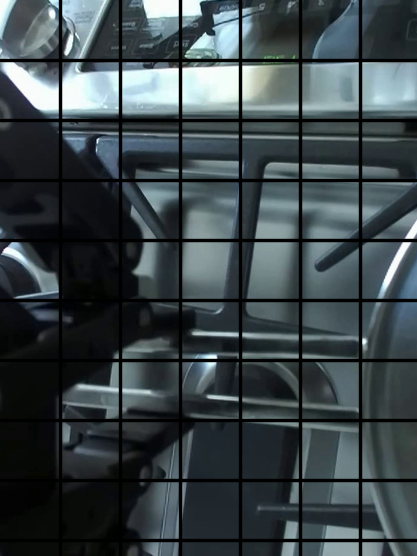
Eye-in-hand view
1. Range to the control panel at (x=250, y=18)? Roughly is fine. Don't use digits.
Thirty centimetres
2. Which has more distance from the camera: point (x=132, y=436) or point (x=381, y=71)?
Point (x=381, y=71)
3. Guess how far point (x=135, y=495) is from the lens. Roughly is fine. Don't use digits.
Twelve centimetres
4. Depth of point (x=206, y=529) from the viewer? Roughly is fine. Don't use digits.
Thirty-one centimetres
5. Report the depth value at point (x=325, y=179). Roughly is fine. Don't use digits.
Twenty-seven centimetres
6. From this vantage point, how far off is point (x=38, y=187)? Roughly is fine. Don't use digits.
Nine centimetres
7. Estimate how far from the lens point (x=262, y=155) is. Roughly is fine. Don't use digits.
Twenty-five centimetres
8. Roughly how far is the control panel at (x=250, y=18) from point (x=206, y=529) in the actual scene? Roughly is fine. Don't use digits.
Thirty-three centimetres
